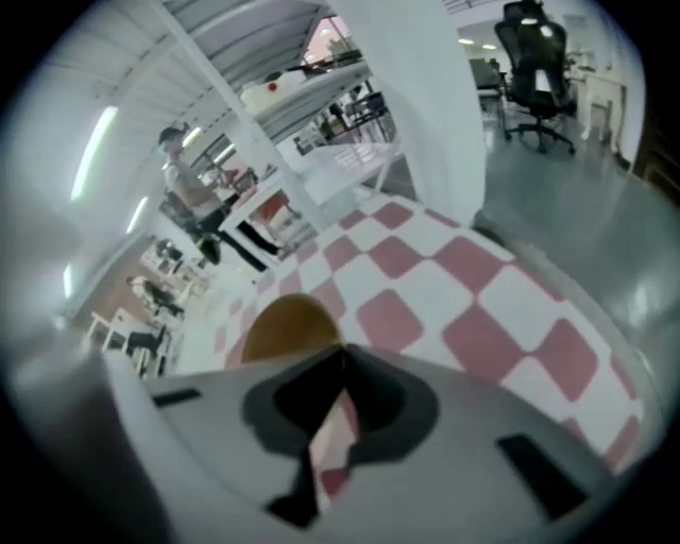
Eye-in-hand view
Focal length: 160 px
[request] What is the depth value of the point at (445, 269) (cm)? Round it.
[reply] Approximately 20 cm.
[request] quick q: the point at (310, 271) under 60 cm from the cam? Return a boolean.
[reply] True
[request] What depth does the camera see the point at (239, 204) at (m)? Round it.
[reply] 0.97 m from the camera.
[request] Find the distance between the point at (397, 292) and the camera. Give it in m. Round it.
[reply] That's 0.21 m.
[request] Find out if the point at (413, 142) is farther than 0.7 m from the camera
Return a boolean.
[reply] False
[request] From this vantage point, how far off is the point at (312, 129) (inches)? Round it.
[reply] Maybe 142 in.
